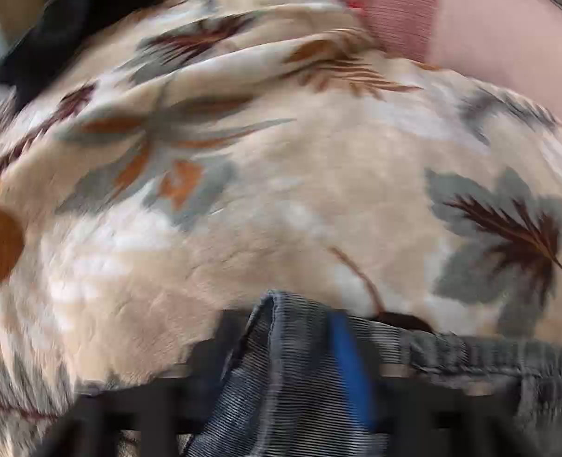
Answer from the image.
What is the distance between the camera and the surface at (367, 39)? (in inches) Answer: Roughly 11 inches.
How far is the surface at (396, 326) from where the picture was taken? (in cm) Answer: It's about 12 centimetres away.
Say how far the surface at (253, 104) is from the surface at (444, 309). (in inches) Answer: About 7 inches.
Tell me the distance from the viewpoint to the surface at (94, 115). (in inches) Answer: That's 7 inches.
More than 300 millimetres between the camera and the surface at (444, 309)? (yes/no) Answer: no
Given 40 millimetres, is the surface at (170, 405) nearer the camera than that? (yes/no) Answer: no
